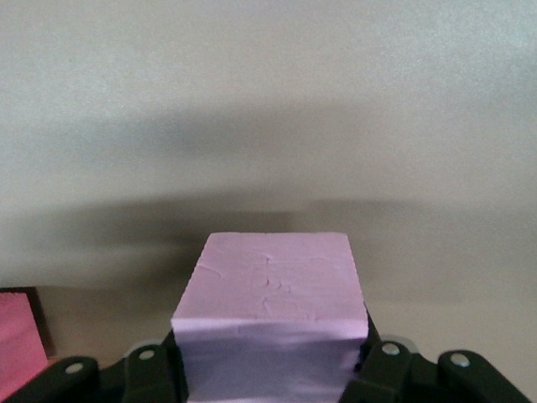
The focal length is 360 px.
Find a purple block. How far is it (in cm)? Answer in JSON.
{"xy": [269, 322], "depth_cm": 11.3}
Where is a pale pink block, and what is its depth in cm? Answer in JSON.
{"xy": [23, 360], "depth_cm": 24.3}
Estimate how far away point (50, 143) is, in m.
0.234
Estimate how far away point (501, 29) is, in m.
0.190
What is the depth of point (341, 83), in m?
0.206
